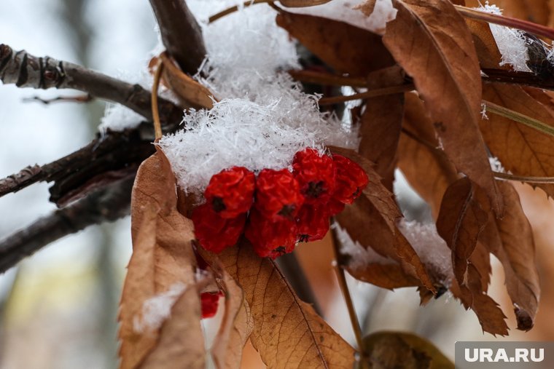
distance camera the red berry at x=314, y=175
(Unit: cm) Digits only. 11.8
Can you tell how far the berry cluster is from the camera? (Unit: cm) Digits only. 11.3
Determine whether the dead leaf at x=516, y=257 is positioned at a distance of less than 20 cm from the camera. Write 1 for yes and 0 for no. 1
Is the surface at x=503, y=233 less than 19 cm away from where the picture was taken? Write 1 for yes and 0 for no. 1
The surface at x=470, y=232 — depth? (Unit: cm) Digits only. 12.9
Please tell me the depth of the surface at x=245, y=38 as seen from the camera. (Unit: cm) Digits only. 15.5
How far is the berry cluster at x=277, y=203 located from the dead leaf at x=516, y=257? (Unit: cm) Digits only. 5.3
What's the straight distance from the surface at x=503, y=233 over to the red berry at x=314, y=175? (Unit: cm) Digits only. 4.4
